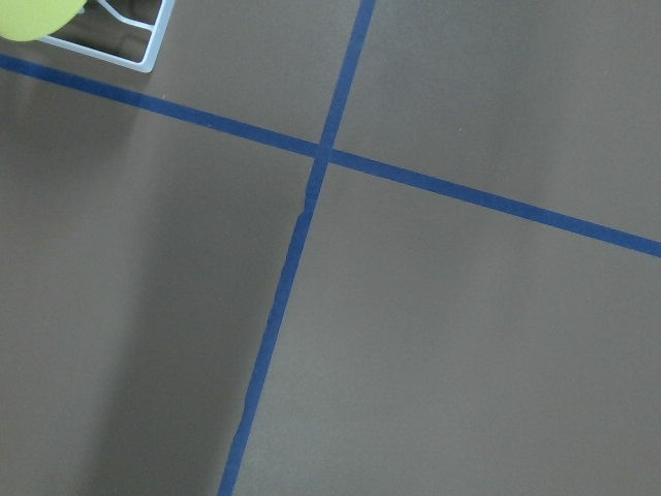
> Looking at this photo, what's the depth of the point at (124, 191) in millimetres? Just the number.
331
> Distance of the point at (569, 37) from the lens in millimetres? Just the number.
329
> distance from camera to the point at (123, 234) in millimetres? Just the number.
331
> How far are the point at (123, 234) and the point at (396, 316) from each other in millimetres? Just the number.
197
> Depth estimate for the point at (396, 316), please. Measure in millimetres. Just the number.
331
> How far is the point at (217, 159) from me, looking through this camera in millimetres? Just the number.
330
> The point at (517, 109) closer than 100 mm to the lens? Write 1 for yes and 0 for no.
0
